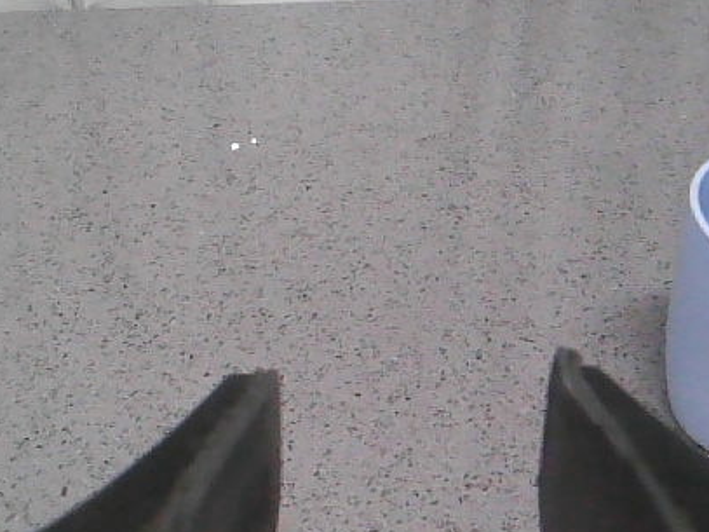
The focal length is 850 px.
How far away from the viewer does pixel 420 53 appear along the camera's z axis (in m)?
0.56

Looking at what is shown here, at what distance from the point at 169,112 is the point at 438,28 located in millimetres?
195

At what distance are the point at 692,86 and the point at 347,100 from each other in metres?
0.22

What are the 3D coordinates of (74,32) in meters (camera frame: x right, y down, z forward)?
(-0.192, -0.160, 0.595)

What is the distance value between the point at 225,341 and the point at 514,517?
146 millimetres

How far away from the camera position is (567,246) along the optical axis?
1.367ft

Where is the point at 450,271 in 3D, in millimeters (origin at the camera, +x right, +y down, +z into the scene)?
(46, 3, 408)

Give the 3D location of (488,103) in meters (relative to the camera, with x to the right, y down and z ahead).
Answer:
(0.082, -0.099, 0.515)

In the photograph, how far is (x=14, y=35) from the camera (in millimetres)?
594

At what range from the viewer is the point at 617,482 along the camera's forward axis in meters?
0.09

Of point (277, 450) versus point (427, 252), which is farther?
point (427, 252)

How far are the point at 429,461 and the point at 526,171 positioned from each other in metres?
0.19

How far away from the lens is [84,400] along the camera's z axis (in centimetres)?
36.2

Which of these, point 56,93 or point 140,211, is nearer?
point 140,211

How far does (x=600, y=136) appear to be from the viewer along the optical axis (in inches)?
19.08

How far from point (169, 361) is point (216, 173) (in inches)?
5.25

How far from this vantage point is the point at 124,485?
0.288ft

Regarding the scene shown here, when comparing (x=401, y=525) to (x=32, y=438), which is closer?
(x=401, y=525)

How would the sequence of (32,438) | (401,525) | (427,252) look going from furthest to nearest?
(427,252), (32,438), (401,525)

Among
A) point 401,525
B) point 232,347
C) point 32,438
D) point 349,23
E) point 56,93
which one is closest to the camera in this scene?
point 401,525

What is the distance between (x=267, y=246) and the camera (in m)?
0.43

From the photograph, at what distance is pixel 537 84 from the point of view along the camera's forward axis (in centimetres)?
52.8

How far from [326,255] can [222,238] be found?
0.06 meters
